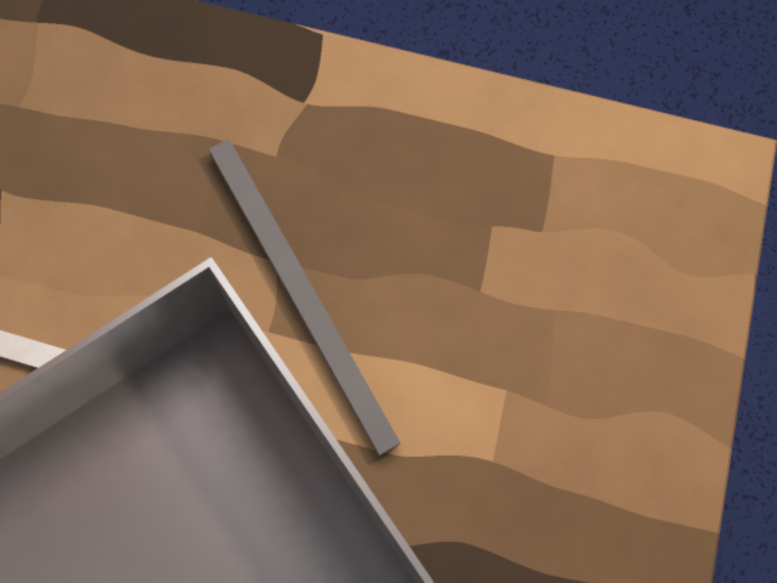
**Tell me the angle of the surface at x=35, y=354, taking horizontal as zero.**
~0 deg.

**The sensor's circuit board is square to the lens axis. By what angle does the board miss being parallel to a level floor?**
~14 deg.

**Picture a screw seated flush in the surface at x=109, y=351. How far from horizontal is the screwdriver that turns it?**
~0 deg.

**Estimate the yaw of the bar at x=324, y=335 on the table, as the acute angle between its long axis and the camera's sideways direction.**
~60 deg.

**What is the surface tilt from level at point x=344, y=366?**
~0 deg.

